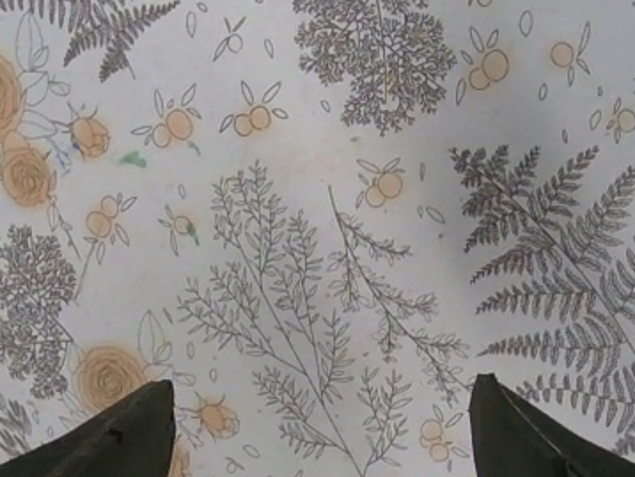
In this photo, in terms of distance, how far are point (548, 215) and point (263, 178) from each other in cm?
11.7

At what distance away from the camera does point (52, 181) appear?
1.070 feet

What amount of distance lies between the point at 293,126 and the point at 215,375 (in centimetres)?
11.7

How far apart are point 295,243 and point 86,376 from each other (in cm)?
12.7

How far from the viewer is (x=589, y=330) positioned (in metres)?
0.270

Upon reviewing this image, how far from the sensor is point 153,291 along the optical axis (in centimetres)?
31.9

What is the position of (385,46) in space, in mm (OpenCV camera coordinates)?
(27, -74, 279)

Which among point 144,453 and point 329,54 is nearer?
point 144,453

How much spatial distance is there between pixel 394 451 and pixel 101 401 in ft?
0.473

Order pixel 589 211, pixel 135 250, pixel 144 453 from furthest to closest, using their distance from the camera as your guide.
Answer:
1. pixel 135 250
2. pixel 589 211
3. pixel 144 453

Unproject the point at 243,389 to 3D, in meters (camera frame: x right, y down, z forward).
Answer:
(-0.033, 0.069, 0.313)

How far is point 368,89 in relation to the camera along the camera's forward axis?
282 millimetres

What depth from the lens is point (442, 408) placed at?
0.950 ft

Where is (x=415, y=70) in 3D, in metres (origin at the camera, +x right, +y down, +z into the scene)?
(0.038, -0.065, 0.277)

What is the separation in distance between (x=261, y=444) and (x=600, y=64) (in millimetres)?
211

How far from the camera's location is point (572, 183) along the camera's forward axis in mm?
266

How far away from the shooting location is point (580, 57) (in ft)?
0.853

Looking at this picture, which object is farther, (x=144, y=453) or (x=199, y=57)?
(x=199, y=57)

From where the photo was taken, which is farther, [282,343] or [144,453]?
[282,343]

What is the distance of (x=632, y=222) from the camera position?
26.1cm

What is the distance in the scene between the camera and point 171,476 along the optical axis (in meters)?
0.329

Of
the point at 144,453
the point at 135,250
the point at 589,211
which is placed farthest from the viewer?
the point at 135,250

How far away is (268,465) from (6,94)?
20.8 centimetres
